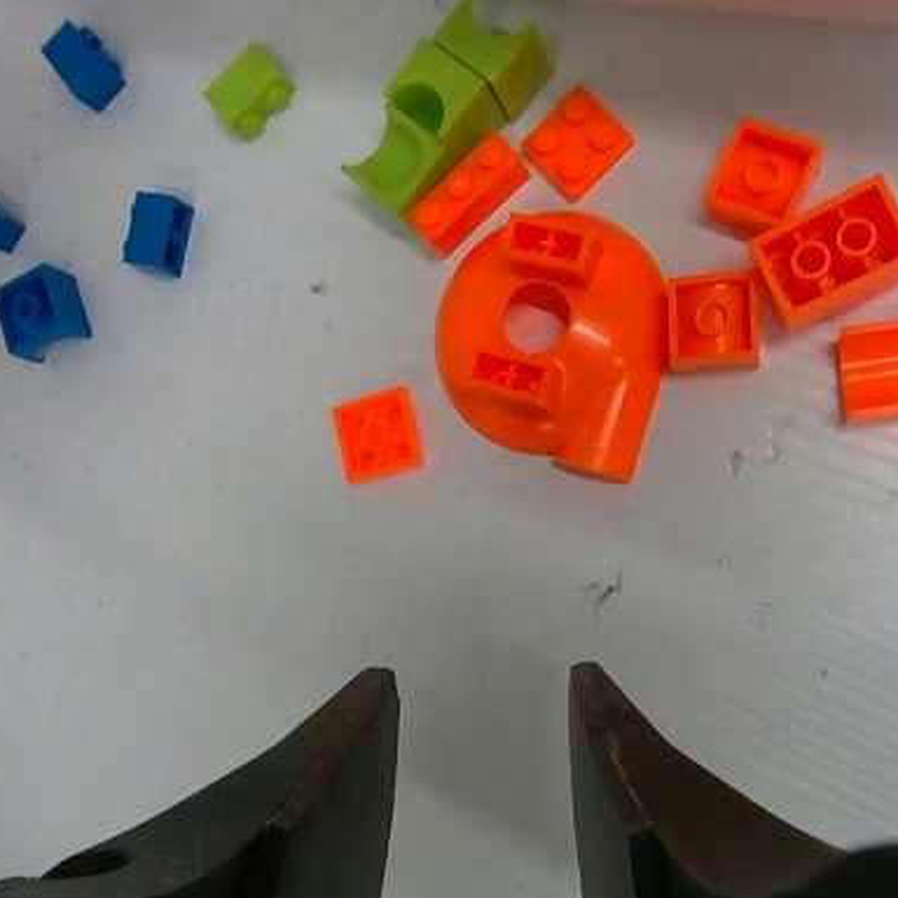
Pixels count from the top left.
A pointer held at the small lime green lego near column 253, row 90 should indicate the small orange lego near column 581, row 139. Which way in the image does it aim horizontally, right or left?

right

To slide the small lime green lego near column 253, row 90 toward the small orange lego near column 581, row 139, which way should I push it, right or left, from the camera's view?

right

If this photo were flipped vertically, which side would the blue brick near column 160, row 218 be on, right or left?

left

